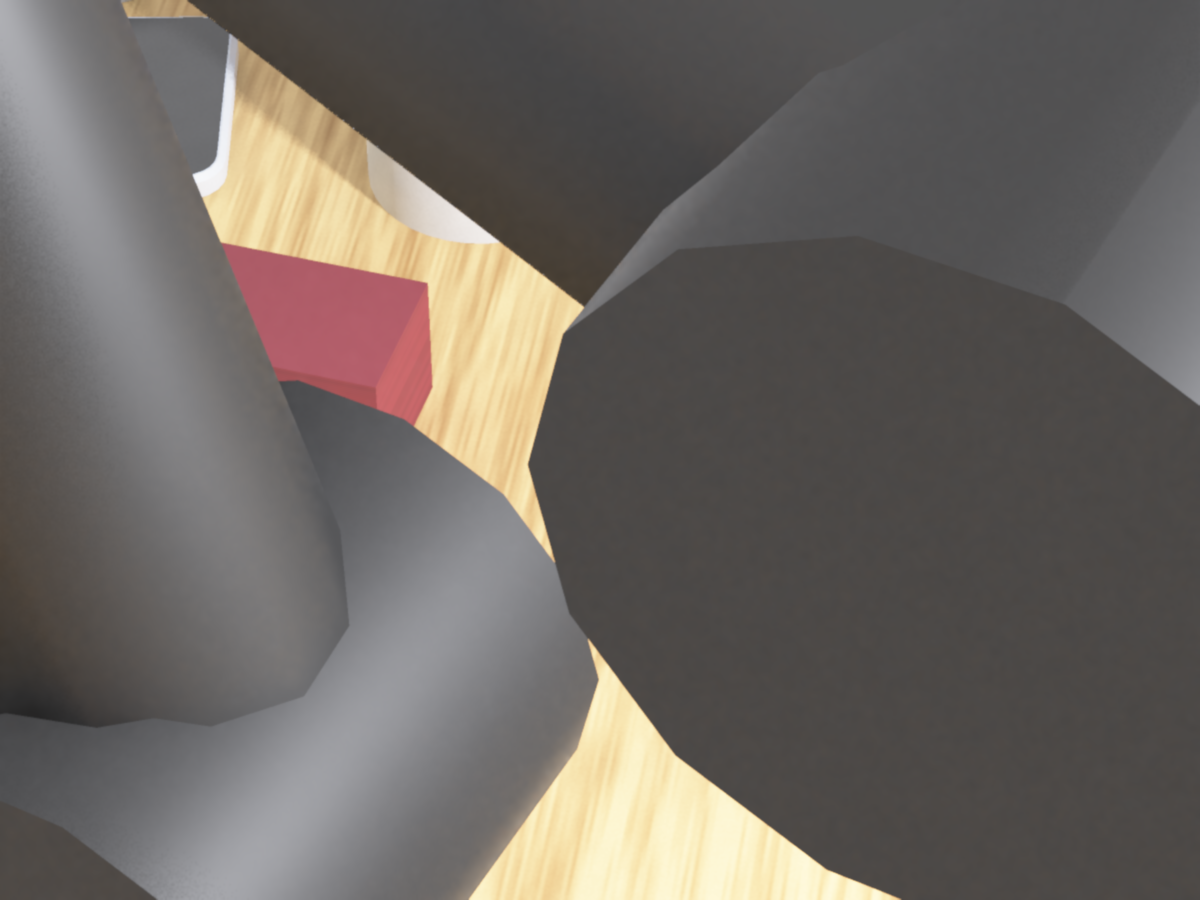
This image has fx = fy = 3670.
Measured from the camera, the spot at (157, 753) is 23 inches away.
The estimated depth of the spot at (1170, 74) from the camera is 15 inches.
From the lens, the spot at (218, 122) is about 38 inches away.
The distance from the spot at (157, 753) to the spot at (218, 122) is 16 inches.
The spot at (486, 415) lies at roughly 35 inches from the camera.
In this photo, of the spot at (1144, 537) and the spot at (578, 756), the one closer to the camera is the spot at (1144, 537).
